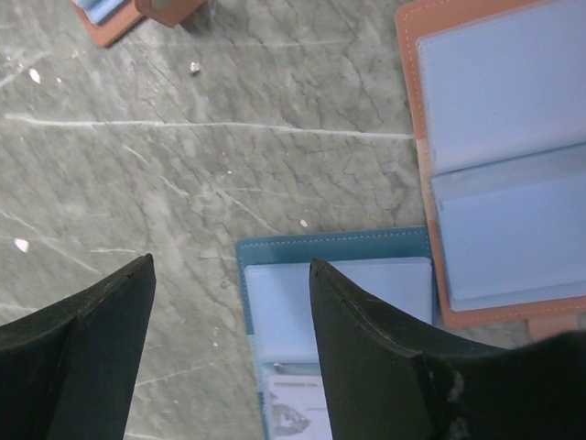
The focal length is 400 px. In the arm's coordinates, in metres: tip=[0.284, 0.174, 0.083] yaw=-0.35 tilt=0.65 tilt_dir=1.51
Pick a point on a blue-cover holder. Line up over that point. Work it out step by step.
Blue-cover holder: pixel (283, 307)
Going straight down, the gripper lands at: (263, 219)
Offset right in the image ≈ 0.014 m
Offset up in the image ≈ -0.047 m
Image right, in the arm's axes = (cos(yaw), sin(yaw)) = (cos(-0.35), sin(-0.35)) = (0.939, -0.343)
Image up, in the arm's axes = (-sin(yaw), cos(yaw)) = (0.343, 0.939)
Move = offset right * image right + offset up * image up = 0.014 * (0.939, -0.343) + (-0.047) * (0.343, 0.939) = (-0.003, -0.049) m
Goal = tip + move = (0.284, 0.174) + (-0.003, -0.049) = (0.281, 0.125) m
Length of the move = sqrt((-0.003)^2 + (-0.049)^2) = 0.049 m
Lined up before the move (within 0.02 m)? 0.049 >= 0.02, so no
